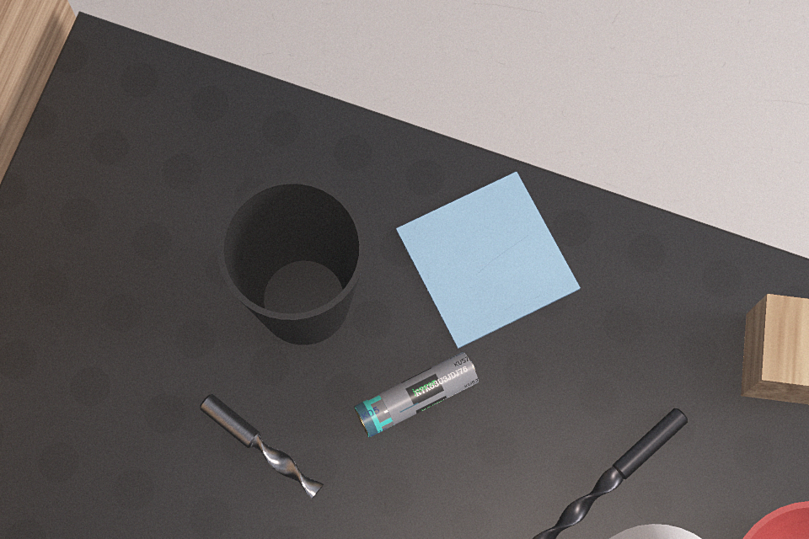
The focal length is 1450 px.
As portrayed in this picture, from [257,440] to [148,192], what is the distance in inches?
6.06

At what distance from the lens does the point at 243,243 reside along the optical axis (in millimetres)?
721

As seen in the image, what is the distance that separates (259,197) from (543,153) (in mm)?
1065

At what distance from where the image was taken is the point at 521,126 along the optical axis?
5.710 ft

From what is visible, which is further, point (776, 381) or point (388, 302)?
point (388, 302)

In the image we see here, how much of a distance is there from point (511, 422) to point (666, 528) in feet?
0.530

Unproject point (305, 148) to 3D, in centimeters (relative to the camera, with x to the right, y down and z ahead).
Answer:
(-5.5, -6.8, 81.0)

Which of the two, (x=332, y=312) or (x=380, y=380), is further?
(x=380, y=380)

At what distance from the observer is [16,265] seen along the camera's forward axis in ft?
2.594

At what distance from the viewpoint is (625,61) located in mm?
1764

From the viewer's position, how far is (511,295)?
2.579ft

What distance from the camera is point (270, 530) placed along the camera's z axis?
75.4cm

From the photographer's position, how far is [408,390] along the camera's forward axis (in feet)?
2.481

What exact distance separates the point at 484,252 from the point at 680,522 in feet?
0.582

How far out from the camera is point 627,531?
622 millimetres

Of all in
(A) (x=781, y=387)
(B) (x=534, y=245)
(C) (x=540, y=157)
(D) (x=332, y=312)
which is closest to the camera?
(D) (x=332, y=312)

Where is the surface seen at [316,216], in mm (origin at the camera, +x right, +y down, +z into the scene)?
(-44, -26, 728)
